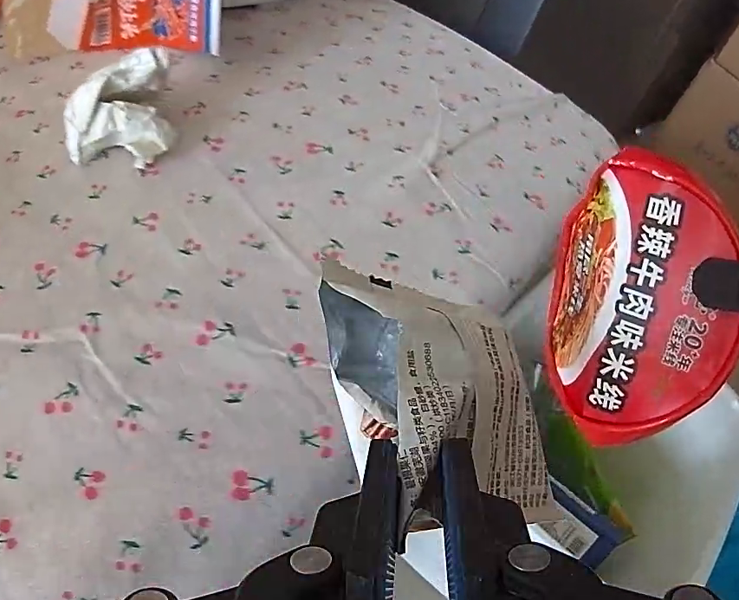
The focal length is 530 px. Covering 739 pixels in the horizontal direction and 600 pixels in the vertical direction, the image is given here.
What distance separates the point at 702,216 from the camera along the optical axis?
153 mm

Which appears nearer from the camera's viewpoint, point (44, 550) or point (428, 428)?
point (428, 428)

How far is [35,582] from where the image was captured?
149mm

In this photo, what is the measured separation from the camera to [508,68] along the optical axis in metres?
0.460

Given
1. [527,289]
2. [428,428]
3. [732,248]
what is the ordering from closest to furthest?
[428,428]
[732,248]
[527,289]

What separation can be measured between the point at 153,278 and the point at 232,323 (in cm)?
4.9

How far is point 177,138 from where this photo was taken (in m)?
0.311

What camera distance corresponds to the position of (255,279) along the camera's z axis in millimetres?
260

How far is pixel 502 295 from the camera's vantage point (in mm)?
292

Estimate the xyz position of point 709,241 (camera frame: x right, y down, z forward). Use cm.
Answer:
(11.4, -2.1, 15.2)

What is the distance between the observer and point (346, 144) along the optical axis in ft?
1.110

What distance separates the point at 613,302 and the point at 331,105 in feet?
0.855

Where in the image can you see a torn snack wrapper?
(437,377)

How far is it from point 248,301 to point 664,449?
0.373m

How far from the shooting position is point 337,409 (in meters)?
0.225

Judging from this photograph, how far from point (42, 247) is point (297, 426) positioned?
16.7cm

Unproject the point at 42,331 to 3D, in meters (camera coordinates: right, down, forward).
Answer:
(-0.155, 0.013, 0.216)

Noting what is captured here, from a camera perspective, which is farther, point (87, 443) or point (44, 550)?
point (87, 443)
